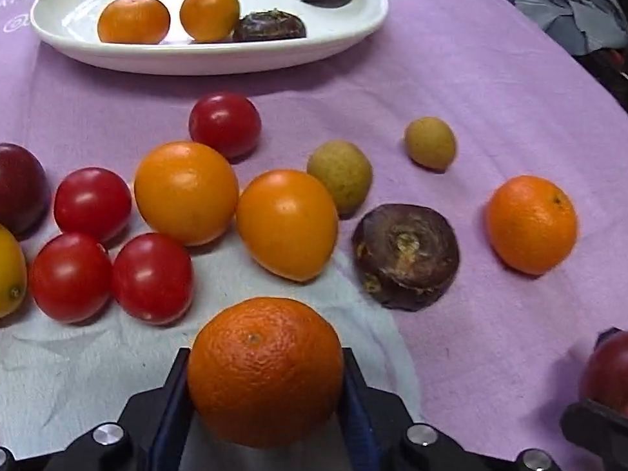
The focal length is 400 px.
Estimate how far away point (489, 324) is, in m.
0.141
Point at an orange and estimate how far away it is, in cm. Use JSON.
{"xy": [264, 366], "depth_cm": 9.5}
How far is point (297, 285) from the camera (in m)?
0.146
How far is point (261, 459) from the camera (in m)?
0.113
